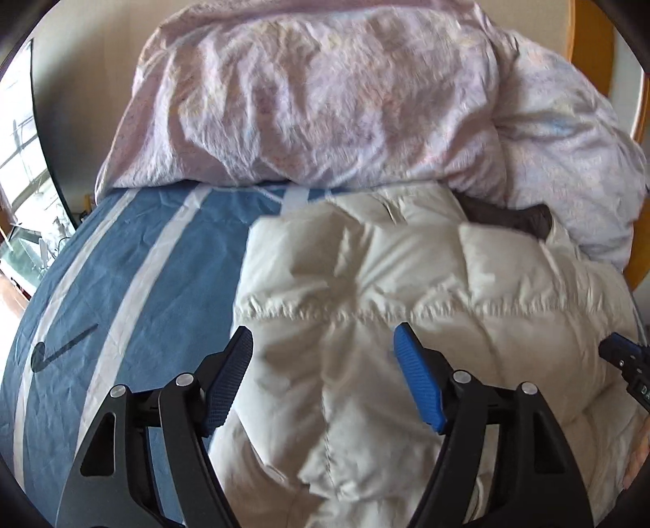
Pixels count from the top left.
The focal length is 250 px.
As far as I can tell, the surface at column 275, row 273 is 6.2 inches from the camera.
In this photo, of the surface at column 139, row 144 and the surface at column 345, row 330, the more distant one is the surface at column 139, row 144.
Compared with the surface at column 310, row 413, the surface at column 395, row 115 is farther from the lens by 4.7 inches.
